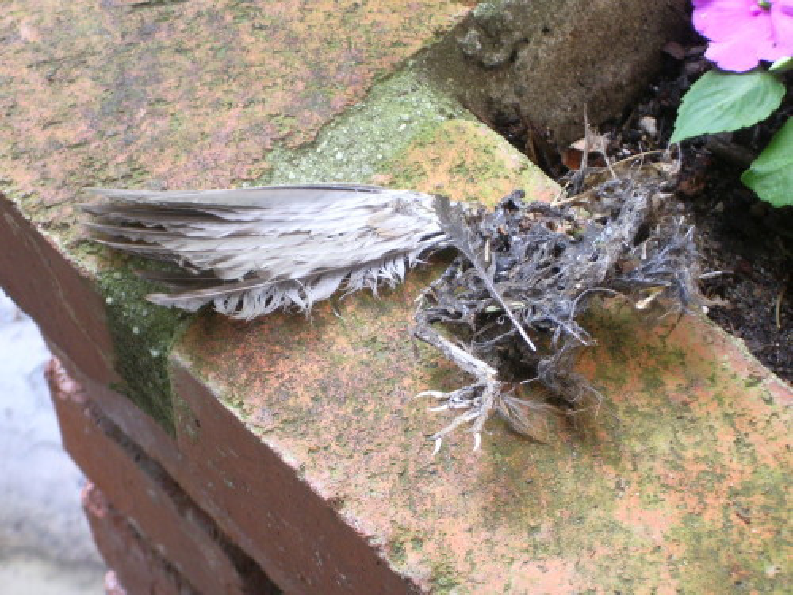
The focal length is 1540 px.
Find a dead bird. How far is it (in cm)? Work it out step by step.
Pixel: (389, 237)
Opposite edges: (89, 227), (693, 299)
Span in pixels = √((693 - 89)² + (299 - 227)²) = 608 px
Physical span ≈ 14.6 cm
Depth = focal length · physical span / span in pixels = 1540 · 14.6 / 608 = 37.0 cm
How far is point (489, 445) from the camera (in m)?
0.350
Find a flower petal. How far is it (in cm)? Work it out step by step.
Pixel: (739, 51)
Opposite edges: (708, 57), (773, 45)
Span in pixels = √((773 - 708)² + (57 - 45)²) = 66 px
Physical span ≈ 1.7 cm
Depth = focal length · physical span / span in pixels = 1540 · 1.7 / 66 = 39.7 cm
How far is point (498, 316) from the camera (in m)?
0.358
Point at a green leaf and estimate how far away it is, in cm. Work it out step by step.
Pixel: (727, 103)
Opposite edges: (674, 122), (782, 83)
Span in pixels = √((782 - 674)² + (122 - 83)²) = 115 px
Physical span ≈ 3.0 cm
Depth = focal length · physical span / span in pixels = 1540 · 3.0 / 115 = 40.2 cm
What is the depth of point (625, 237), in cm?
35.9
